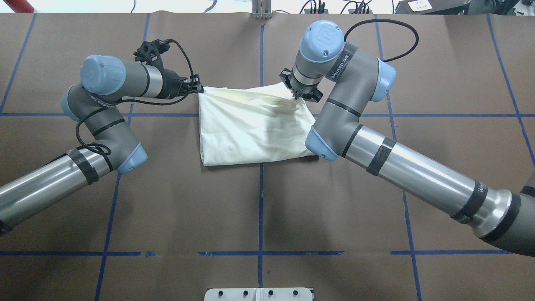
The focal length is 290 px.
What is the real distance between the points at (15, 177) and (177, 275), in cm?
54.3
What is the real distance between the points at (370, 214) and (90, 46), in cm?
103.8
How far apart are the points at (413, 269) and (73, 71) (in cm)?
115.7
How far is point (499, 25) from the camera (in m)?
1.03
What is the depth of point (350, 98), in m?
0.56
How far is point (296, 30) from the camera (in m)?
1.02
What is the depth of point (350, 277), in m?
0.74
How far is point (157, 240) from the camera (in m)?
0.76
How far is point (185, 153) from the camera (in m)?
0.85
